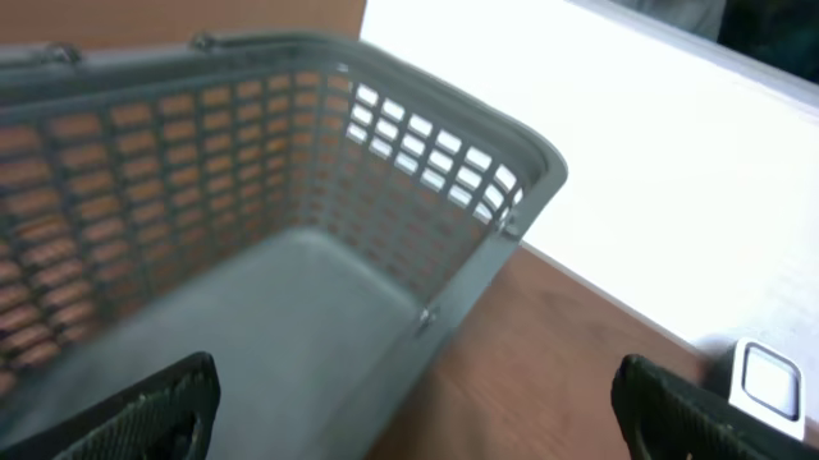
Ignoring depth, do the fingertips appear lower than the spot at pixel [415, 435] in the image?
no
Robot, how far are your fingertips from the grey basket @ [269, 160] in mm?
416 mm
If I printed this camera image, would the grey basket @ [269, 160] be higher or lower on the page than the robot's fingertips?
higher
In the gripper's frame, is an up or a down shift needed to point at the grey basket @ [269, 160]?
down
